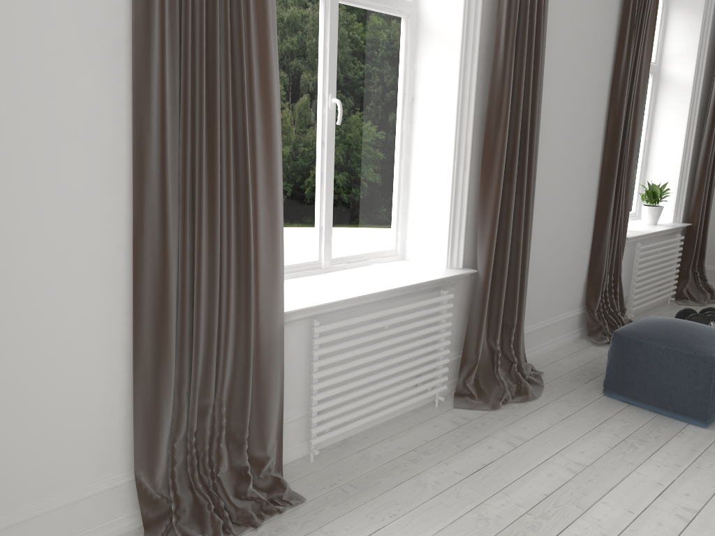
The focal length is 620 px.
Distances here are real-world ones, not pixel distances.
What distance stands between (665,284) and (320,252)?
345cm

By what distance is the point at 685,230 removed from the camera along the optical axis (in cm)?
549

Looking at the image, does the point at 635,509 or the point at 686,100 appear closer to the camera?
the point at 635,509

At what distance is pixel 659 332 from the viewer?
3171mm

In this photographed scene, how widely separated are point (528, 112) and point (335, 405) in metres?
1.72

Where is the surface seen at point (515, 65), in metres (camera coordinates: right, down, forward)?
(0.77, -0.99, 3.02)

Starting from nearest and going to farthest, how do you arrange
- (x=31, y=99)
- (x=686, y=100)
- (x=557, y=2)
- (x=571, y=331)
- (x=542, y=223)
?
(x=31, y=99) → (x=557, y=2) → (x=542, y=223) → (x=571, y=331) → (x=686, y=100)

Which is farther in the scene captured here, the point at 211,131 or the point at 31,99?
the point at 211,131

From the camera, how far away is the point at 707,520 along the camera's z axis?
227cm

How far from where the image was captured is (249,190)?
203 cm

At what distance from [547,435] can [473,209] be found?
1.16m

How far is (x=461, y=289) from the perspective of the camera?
3.24 meters

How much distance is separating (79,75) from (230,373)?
1.06m

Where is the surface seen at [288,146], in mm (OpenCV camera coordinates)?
(-304, -538, 2736)

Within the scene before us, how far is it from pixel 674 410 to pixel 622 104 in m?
1.99

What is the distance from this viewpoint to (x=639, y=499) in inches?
93.9

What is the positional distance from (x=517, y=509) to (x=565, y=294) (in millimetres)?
2074

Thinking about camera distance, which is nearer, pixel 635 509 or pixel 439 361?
pixel 635 509

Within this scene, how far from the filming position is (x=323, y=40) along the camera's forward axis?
274 centimetres

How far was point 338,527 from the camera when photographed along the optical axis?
2.15 metres

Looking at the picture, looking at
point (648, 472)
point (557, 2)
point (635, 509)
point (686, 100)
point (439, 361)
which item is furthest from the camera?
point (686, 100)

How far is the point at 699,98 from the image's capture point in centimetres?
513

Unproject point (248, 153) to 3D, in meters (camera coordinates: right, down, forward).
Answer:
(-0.35, -0.37, 2.00)
